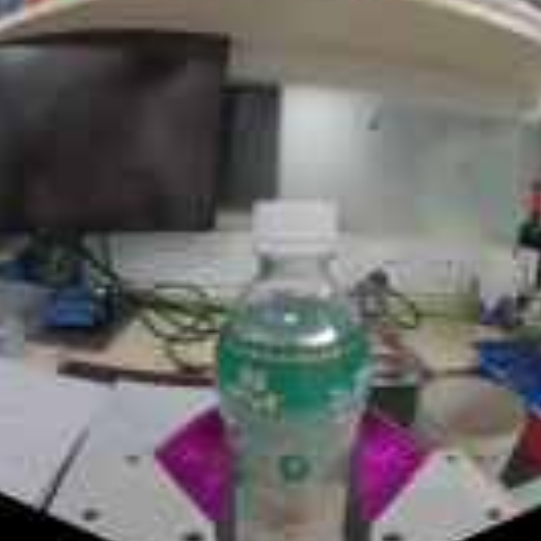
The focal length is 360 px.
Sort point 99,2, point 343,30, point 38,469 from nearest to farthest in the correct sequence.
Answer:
point 38,469
point 99,2
point 343,30

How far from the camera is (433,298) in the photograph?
2.019 feet

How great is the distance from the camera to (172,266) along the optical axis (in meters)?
0.612

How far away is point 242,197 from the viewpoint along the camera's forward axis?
609 millimetres

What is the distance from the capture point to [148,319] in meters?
0.565

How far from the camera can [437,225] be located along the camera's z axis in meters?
0.615

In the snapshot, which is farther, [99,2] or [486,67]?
[486,67]

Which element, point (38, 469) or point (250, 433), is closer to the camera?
point (250, 433)

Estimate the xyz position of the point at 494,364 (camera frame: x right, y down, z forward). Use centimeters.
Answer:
(31.5, 13.6, 42.0)

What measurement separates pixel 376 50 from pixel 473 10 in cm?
21.7

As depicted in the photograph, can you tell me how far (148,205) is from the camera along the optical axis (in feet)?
1.680

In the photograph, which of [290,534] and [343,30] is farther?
[343,30]

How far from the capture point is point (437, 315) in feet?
2.035

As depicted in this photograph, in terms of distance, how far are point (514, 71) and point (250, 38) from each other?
1.511 feet

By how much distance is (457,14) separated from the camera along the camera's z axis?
0.308 m

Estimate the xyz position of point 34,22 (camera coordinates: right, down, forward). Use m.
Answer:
(-0.349, -0.351, 0.320)

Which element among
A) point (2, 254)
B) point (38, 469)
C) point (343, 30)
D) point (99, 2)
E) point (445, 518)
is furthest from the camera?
point (2, 254)

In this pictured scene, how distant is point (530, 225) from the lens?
0.535 m

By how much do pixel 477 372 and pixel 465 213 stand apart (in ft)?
1.101

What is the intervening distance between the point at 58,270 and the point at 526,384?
74.6 centimetres

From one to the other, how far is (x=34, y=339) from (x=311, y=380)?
50.2cm

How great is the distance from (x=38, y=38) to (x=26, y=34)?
26 mm

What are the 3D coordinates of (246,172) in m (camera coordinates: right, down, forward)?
(-0.043, -0.168, 0.598)
